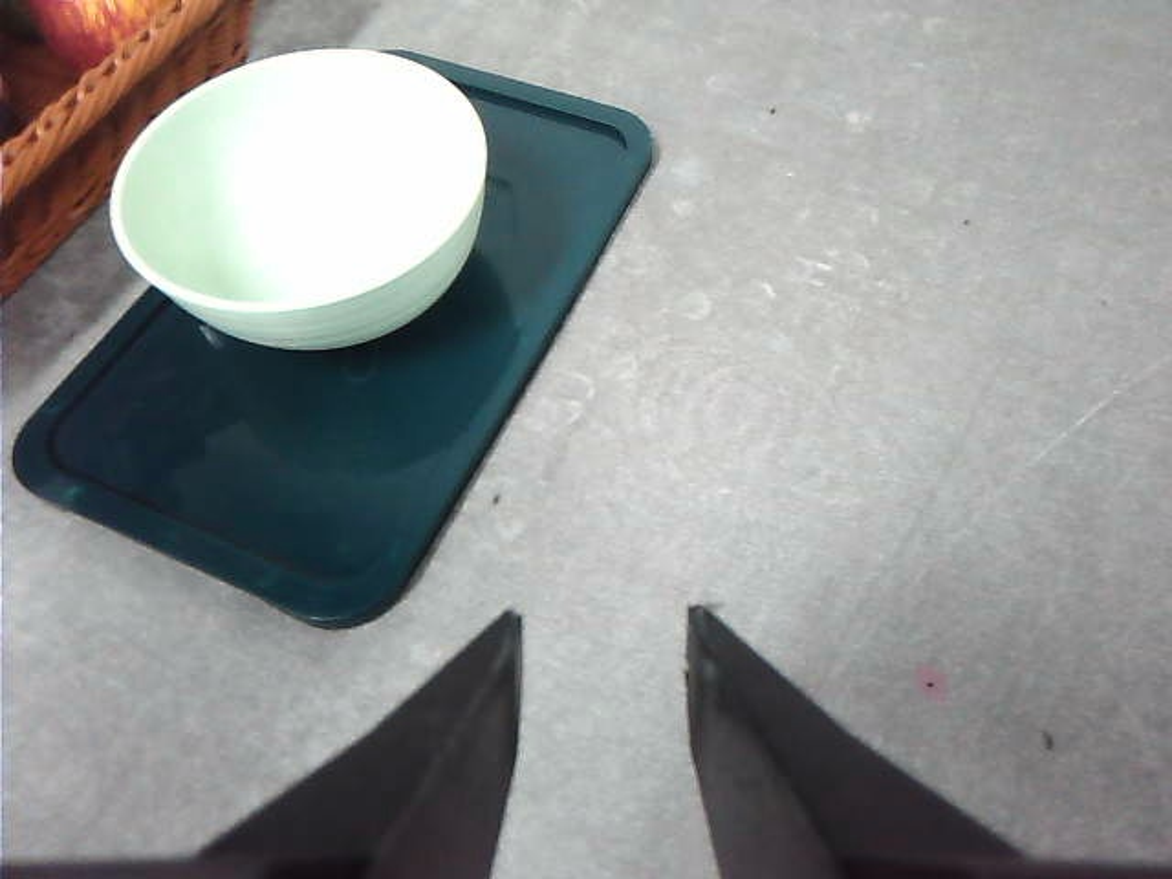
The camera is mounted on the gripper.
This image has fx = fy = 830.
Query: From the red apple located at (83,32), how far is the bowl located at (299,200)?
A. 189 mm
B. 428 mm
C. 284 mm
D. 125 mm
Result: D. 125 mm
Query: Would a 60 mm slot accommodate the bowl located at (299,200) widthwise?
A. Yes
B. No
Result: B. No
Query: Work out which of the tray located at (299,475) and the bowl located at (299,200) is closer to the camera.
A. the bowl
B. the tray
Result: B. the tray
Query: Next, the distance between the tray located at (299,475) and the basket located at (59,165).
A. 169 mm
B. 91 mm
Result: A. 169 mm
